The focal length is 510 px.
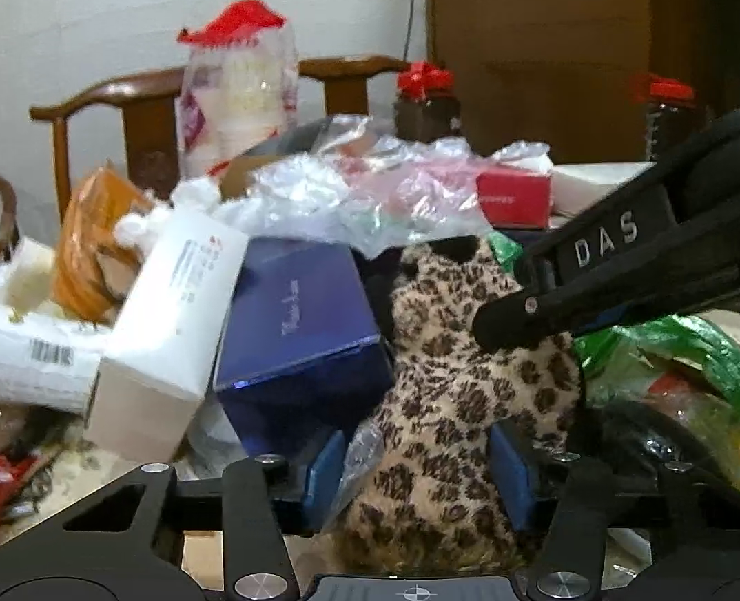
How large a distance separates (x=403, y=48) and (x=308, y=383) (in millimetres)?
1402

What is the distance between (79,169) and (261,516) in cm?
136.4

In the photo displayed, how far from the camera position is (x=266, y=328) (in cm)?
19.3

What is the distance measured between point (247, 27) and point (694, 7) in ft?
2.48

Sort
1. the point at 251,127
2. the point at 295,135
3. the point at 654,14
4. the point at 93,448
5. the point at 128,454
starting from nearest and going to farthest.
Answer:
the point at 128,454 < the point at 93,448 < the point at 295,135 < the point at 251,127 < the point at 654,14

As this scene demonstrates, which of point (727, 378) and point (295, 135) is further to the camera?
point (295, 135)

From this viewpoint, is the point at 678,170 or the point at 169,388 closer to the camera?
the point at 678,170

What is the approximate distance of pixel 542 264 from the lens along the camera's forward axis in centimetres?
13.1

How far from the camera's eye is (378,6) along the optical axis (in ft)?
4.20

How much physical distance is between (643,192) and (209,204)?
25.5 cm

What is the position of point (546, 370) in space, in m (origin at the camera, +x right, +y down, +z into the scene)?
(0.057, 0.023, 0.158)

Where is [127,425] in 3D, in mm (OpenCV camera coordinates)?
(-102, 51, 194)

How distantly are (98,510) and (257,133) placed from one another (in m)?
0.40

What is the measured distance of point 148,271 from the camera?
0.688 ft

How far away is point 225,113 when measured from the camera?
1.409 ft

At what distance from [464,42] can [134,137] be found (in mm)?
856

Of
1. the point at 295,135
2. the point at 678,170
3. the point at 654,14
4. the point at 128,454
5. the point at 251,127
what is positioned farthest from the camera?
the point at 654,14

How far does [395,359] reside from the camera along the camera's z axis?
0.17 m

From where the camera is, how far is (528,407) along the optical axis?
15.2 centimetres

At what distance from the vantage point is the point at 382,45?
4.352 feet

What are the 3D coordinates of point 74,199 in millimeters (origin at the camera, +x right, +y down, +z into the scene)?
(-193, -65, 291)

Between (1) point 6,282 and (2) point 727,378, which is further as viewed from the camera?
(1) point 6,282

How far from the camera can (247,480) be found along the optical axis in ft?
0.30
